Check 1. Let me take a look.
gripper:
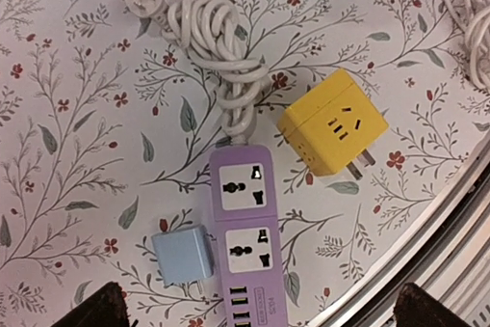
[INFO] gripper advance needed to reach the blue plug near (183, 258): 11.6 cm
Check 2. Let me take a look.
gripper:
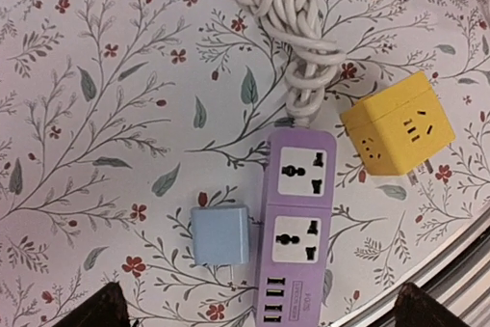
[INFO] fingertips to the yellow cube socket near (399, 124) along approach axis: 13.5 cm
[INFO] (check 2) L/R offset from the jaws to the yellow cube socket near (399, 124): right by 9.5 cm
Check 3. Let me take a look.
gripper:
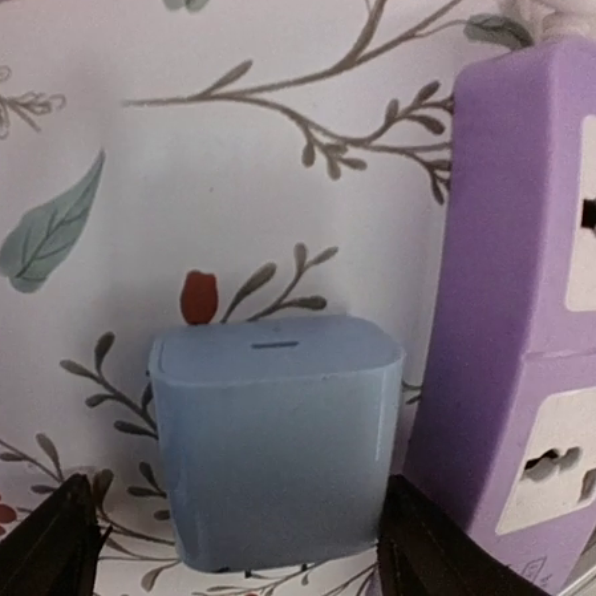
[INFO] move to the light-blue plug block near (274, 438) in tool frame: right by 0.6 cm, then up by 3.5 cm, then back by 1.3 cm
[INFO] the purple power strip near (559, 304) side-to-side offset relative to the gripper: right by 5.4 cm
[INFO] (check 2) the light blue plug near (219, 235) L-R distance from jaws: left by 3.0 cm
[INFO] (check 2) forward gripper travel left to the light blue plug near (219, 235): 11.4 cm
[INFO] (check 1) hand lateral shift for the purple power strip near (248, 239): left by 0.9 cm
